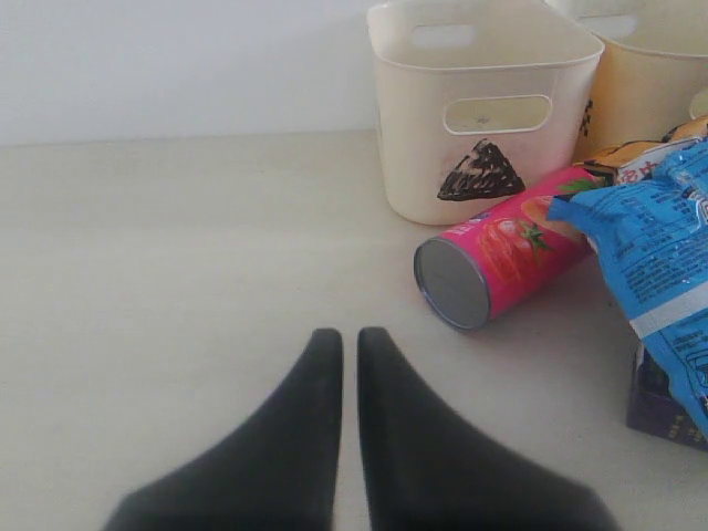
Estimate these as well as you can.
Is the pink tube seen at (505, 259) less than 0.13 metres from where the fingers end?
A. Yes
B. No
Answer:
B.
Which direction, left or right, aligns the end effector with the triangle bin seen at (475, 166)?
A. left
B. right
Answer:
B.
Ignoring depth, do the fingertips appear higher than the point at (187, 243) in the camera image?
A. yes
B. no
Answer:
B.
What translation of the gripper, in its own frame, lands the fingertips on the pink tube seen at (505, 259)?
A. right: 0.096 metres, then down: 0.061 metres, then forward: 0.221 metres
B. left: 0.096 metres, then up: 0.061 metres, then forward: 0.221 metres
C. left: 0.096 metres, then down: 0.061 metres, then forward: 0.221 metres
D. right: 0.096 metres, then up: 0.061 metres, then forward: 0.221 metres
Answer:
A.
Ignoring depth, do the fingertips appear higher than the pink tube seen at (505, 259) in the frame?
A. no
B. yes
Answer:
A.
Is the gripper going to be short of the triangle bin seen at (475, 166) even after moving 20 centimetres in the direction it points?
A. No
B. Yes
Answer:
B.
